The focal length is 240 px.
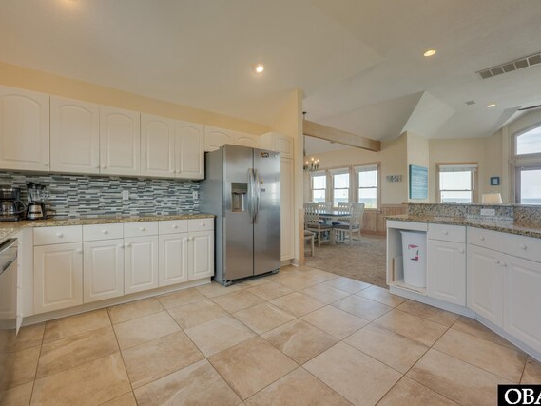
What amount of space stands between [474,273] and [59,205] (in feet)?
13.9

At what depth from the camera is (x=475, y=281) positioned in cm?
223

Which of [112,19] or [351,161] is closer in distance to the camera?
[112,19]

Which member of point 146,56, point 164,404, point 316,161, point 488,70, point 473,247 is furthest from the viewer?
point 316,161

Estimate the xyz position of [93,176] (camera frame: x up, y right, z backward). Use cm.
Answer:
(32, -210, -284)

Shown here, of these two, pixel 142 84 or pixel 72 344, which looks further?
pixel 142 84

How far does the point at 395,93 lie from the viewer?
4.91 metres

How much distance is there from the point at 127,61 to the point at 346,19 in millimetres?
2563

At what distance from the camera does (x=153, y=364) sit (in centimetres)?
167

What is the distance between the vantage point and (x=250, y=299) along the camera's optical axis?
2760mm

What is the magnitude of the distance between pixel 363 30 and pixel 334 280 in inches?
126

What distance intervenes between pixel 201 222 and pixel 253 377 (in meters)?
1.92

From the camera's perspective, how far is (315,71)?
3.61 m

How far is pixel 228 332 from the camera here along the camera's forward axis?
2.08 metres

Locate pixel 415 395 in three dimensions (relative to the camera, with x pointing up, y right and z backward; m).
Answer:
(-1.12, 0.84, -1.44)

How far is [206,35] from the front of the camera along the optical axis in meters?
2.72

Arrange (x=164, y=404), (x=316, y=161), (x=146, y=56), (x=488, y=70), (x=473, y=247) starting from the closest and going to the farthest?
(x=164, y=404)
(x=473, y=247)
(x=146, y=56)
(x=488, y=70)
(x=316, y=161)

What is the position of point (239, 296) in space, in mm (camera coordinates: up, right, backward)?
(-1091, -370, -2847)

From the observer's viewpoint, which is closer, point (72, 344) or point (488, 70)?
point (72, 344)

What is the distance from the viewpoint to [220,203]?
10.3 ft

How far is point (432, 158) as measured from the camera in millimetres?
7527

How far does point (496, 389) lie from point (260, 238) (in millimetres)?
2511

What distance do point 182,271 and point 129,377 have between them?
143 cm
